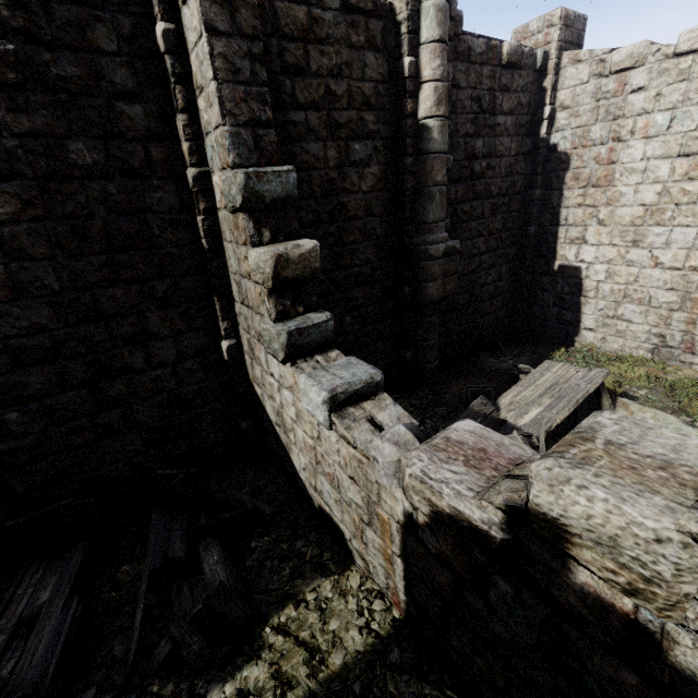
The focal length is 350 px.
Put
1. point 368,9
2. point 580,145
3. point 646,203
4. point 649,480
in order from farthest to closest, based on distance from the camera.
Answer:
1. point 580,145
2. point 646,203
3. point 368,9
4. point 649,480

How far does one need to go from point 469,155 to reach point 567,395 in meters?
6.04

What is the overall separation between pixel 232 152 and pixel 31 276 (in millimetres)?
3128

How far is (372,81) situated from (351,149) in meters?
1.28

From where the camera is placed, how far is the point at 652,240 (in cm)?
831

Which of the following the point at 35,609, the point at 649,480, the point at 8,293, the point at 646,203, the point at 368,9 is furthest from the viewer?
the point at 646,203

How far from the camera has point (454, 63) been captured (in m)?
7.51

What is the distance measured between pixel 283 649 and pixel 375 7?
9675mm

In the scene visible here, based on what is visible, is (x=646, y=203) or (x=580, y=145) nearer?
(x=646, y=203)

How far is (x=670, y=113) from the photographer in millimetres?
7535

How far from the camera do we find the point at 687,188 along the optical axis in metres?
7.61

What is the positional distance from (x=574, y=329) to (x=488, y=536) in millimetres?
10157

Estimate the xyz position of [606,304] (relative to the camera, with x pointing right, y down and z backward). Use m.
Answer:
(7.00, -1.20, -9.48)

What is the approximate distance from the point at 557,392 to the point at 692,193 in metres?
5.56

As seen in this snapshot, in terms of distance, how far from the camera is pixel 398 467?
10.2 ft

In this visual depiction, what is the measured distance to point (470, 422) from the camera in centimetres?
311

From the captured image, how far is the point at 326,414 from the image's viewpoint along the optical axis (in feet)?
12.6

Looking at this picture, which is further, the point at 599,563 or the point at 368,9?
the point at 368,9

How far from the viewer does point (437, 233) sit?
771 cm

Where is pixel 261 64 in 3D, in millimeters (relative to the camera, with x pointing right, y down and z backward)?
(-1129, -3654, -4488)

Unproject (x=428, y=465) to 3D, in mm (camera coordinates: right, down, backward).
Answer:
(610, 896, -2693)

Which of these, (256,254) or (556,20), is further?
(556,20)

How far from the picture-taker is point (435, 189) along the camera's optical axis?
7.37 meters
